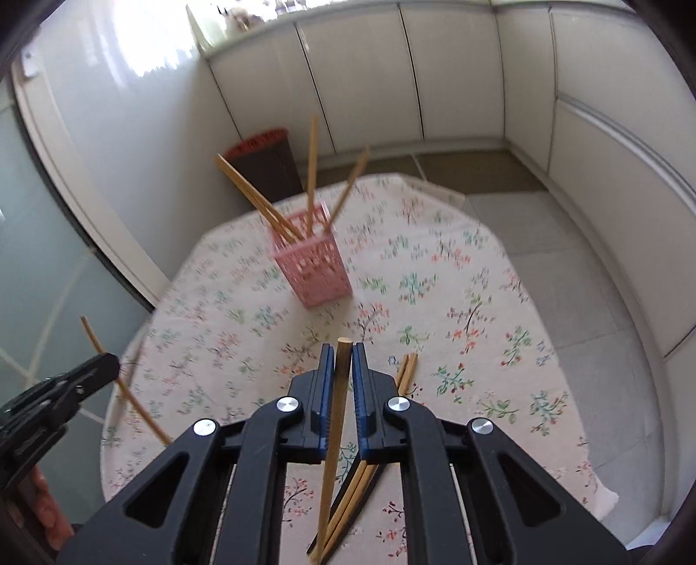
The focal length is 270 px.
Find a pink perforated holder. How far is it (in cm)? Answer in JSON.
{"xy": [312, 267], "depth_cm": 30.6}
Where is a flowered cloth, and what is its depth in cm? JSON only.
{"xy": [438, 289], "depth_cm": 32.0}
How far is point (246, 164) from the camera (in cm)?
86.3
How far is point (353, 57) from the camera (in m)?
0.757
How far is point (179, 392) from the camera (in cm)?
30.8
